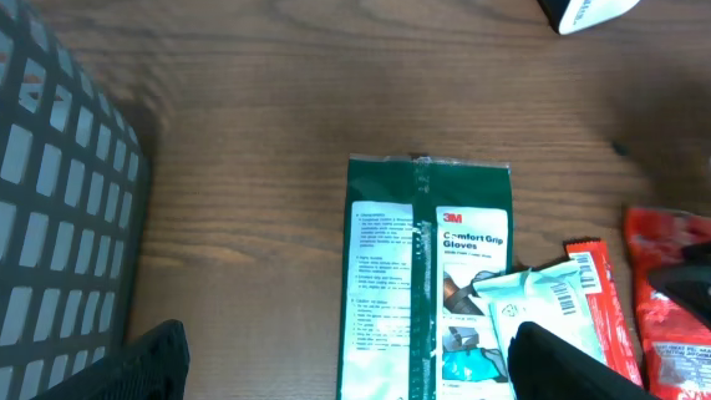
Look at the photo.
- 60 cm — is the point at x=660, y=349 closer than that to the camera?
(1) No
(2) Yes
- 2
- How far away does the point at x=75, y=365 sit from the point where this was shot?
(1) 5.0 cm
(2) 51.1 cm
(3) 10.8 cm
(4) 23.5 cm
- 4
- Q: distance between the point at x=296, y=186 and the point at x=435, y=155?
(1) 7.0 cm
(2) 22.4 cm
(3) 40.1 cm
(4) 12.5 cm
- 4
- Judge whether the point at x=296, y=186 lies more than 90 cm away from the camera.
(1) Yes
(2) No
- 2
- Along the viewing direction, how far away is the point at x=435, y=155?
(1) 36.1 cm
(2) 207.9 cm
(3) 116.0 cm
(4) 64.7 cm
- 1
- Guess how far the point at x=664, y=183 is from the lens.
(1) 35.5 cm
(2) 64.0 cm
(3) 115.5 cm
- 1
